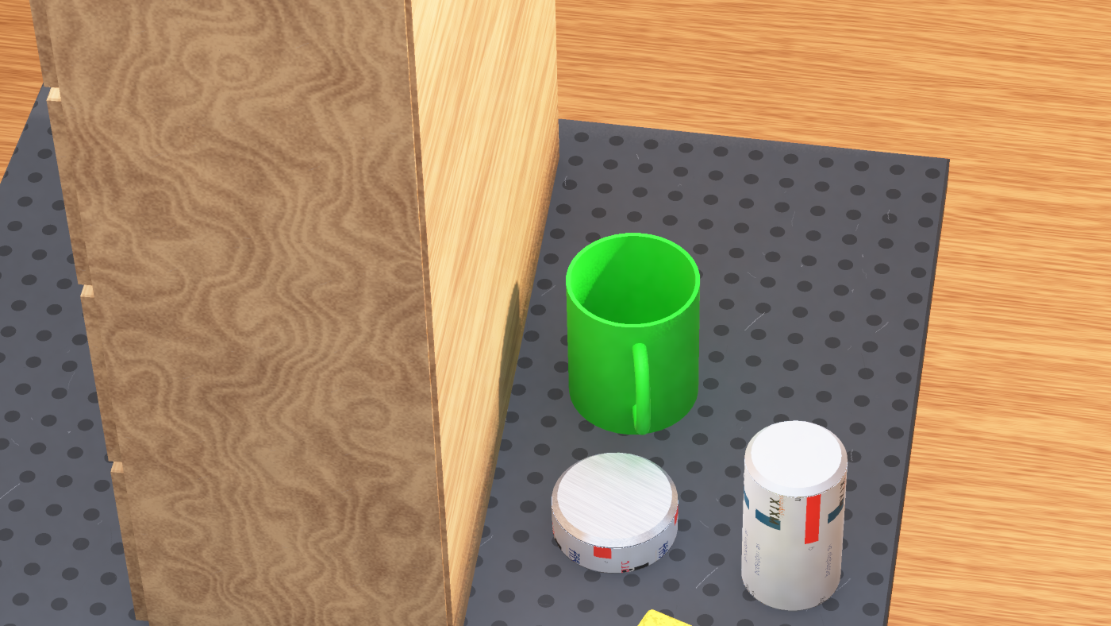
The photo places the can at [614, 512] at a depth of 2.2 m.
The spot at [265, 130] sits 1.9 m from the camera.
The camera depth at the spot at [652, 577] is 2.2 m.
